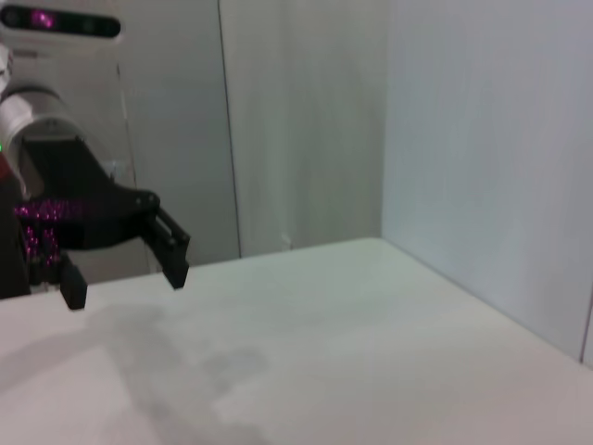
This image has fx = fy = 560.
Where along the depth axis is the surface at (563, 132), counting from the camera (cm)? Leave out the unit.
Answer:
54
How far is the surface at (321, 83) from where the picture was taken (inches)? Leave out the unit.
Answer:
51
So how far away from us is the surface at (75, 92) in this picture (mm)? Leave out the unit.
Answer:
1702
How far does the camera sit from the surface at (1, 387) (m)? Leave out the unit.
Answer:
0.53
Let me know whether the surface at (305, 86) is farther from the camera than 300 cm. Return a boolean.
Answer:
False
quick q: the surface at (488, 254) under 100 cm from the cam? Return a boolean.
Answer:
True
